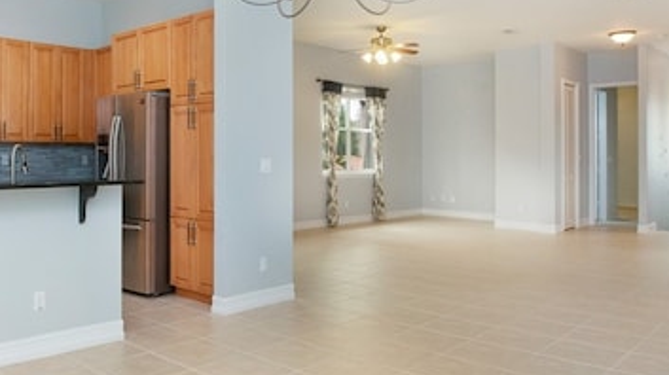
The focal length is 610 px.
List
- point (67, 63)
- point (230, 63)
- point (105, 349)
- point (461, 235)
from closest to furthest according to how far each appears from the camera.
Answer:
point (105, 349)
point (230, 63)
point (67, 63)
point (461, 235)

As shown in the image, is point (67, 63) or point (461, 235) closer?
point (67, 63)

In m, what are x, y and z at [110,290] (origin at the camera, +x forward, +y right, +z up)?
(3.98, -1.49, -0.69)

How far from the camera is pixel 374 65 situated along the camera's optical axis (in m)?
11.0

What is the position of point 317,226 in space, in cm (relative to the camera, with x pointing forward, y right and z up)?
(985, -30, -61)

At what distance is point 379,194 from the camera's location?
10933 mm

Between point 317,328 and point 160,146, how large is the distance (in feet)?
6.69

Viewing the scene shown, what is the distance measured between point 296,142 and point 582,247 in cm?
414

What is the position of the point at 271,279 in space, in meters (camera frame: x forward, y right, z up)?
(5.09, -0.53, -0.75)

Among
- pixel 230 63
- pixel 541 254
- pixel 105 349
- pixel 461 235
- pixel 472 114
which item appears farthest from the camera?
pixel 472 114

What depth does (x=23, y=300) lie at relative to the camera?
3.57m

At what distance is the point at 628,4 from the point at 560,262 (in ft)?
10.0

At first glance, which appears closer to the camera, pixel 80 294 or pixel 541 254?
pixel 80 294

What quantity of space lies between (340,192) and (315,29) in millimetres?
2978

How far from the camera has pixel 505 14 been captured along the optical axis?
7.80 meters

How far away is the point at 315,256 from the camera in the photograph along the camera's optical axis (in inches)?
291

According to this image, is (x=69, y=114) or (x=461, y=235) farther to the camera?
(x=461, y=235)

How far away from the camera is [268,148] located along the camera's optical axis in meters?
5.01

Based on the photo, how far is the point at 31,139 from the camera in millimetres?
5986

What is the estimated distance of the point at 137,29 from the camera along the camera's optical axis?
562cm

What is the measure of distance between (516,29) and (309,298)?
5.38 meters

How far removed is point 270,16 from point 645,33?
6.46m

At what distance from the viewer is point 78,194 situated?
12.4 feet
